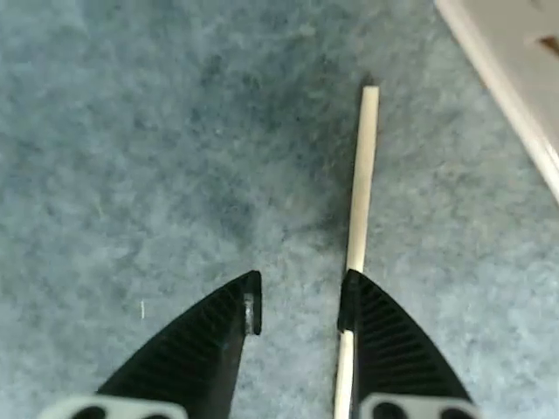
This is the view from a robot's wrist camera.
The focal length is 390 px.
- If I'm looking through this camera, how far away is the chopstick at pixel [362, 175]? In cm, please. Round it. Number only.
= 12
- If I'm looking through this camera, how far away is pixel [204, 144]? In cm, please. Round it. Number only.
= 12
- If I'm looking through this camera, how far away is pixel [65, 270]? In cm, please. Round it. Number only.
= 14
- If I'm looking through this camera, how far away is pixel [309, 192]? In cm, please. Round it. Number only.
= 13
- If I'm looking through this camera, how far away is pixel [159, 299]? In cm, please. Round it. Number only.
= 14
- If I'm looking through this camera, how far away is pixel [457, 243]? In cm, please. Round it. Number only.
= 13
